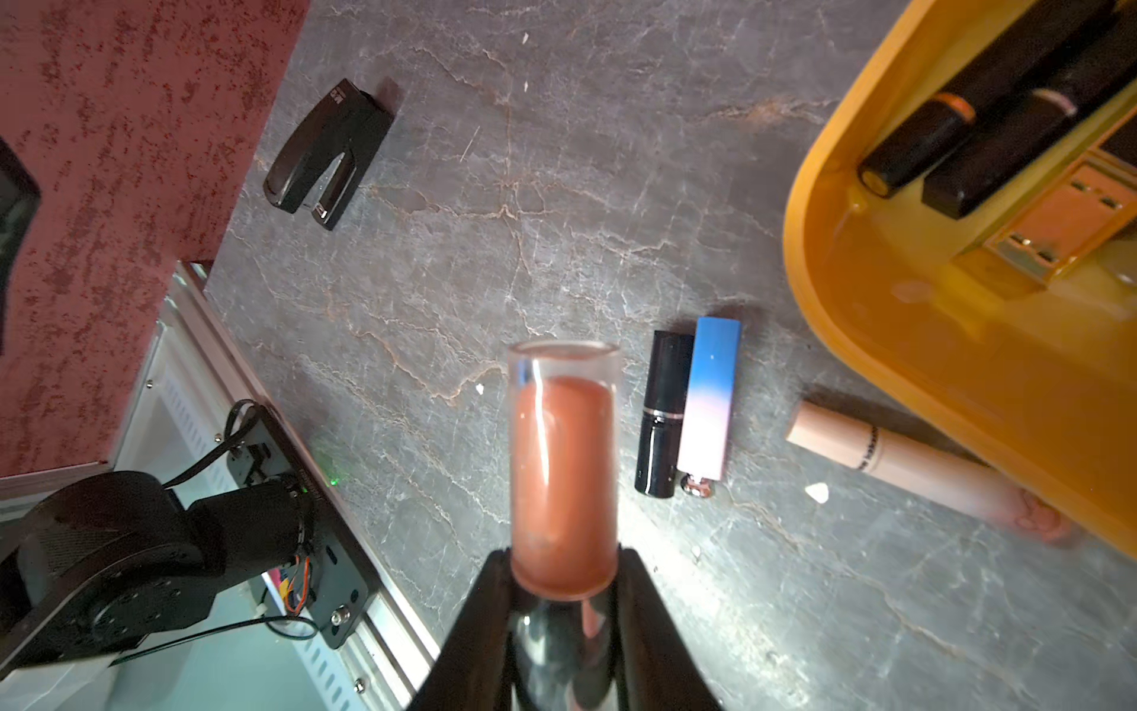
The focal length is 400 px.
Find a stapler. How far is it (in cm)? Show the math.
Position in the image: (324, 157)
Edge pixels: (293, 213), (363, 91)
Size in pixels = sqrt((363 - 293)^2 + (213 - 91)^2) = 141 px
Physical size: about 9.9 cm
Depth = focal length * physical size / size in pixels = 400 * 9.9 / 141 = 28.1 cm
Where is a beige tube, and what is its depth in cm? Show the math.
Position in the image: (891, 458)
Edge pixels: (923, 497), (941, 450)
Size in pixels = sqrt((941 - 923)^2 + (497 - 450)^2) = 50 px
Physical size: about 1.8 cm
Depth = focal length * physical size / size in pixels = 400 * 1.8 / 50 = 14.4 cm
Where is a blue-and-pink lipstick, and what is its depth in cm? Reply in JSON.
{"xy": [711, 399], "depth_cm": 18.3}
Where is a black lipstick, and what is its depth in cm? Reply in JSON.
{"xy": [662, 412], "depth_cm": 19.3}
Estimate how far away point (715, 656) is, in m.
0.199
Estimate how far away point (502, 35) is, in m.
0.262
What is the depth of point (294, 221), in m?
0.354
